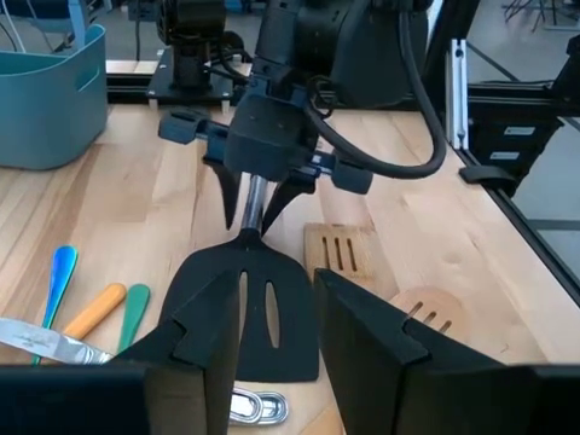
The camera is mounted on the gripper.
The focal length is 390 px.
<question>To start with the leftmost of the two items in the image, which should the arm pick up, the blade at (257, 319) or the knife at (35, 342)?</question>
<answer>the knife</answer>
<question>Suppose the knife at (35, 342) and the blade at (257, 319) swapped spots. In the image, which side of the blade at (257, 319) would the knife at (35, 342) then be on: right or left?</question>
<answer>right</answer>
